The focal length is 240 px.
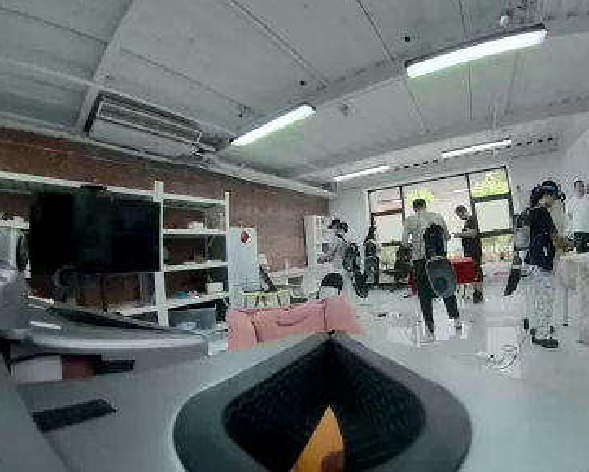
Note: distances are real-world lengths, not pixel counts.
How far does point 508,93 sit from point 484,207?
2.626 metres

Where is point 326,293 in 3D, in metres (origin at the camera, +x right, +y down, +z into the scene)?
(0.397, 0.748, 3.126)

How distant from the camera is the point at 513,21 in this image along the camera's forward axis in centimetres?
92.3

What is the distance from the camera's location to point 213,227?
3530 mm

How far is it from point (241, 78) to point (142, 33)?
3.351 feet

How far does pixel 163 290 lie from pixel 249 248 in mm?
1395

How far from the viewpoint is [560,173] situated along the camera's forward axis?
3.000m

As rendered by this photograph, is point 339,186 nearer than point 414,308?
No

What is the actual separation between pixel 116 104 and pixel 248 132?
1451 millimetres

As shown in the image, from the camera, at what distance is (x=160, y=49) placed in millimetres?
1702

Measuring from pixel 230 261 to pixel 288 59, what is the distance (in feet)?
8.375

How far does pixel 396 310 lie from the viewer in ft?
12.011

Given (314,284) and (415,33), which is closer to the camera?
(415,33)

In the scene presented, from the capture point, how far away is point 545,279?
1478 mm

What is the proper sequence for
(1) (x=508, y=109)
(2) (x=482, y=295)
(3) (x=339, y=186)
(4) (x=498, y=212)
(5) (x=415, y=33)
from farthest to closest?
(3) (x=339, y=186) → (4) (x=498, y=212) → (2) (x=482, y=295) → (1) (x=508, y=109) → (5) (x=415, y=33)

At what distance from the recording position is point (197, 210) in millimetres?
3706

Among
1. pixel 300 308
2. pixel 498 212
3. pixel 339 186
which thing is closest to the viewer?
pixel 300 308

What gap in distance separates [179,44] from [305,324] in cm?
233.9

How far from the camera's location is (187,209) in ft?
11.798

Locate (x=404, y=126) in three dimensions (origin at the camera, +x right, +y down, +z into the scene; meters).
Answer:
(1.629, -1.658, 3.244)

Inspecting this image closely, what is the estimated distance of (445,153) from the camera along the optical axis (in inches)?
136.73

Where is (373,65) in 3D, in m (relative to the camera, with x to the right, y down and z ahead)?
(0.736, -1.675, 2.007)

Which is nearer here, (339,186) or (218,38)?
(218,38)
